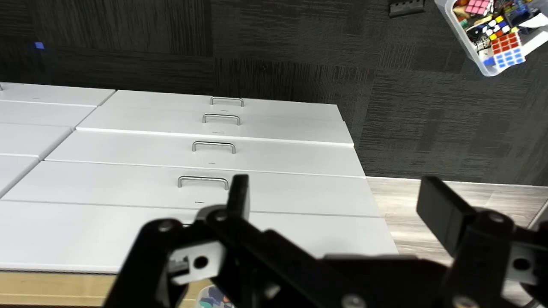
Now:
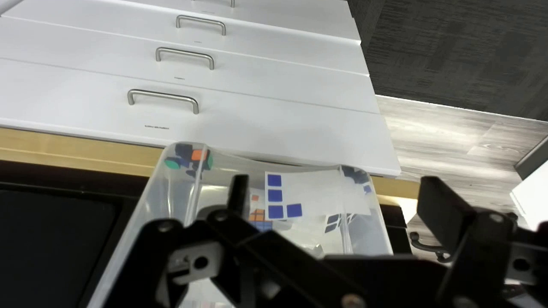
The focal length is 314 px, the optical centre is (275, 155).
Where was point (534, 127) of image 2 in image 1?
[532, 192]
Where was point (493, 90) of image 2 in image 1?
[484, 163]
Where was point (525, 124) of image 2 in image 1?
[523, 190]
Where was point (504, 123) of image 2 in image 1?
[503, 191]
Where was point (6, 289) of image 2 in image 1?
out of view
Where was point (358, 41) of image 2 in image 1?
[350, 144]
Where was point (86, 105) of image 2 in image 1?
[121, 241]
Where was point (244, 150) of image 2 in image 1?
hidden
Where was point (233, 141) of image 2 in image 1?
hidden
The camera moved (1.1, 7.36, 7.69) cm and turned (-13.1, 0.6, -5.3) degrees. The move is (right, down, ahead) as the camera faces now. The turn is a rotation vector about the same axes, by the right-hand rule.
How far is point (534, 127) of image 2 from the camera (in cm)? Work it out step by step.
In image 1: (532, 192)
Lens distortion: small
With the camera's turn undone = (532, 192) rotated by (13.1, -0.6, 5.3) degrees = (523, 143)
Shift in y = 143 - 127 = 16 px
Pixels from centre = 143 - 155 = -12 px
Depth = (focal length · move down - pixels from centre · move ahead) / shift = (314 · 7.36 - (-12) · 7.69) / 16 = (2311.04 - (-92.28)) / 16 = 2403.32 / 16 = 150.2 cm
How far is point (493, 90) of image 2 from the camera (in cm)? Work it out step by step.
In image 1: (484, 163)
Lens distortion: small
With the camera's turn undone = (484, 163) rotated by (13.1, -0.6, 5.3) degrees = (484, 110)
Shift in y = 110 - 90 = 20 px
Pixels from centre = 110 - 155 = -45 px
Depth = (focal length · move down - pixels from centre · move ahead) / shift = (314 · 7.36 - (-45) · 7.69) / 20 = (2311.04 - (-346.05)) / 20 = 2657.09 / 20 = 132.9 cm
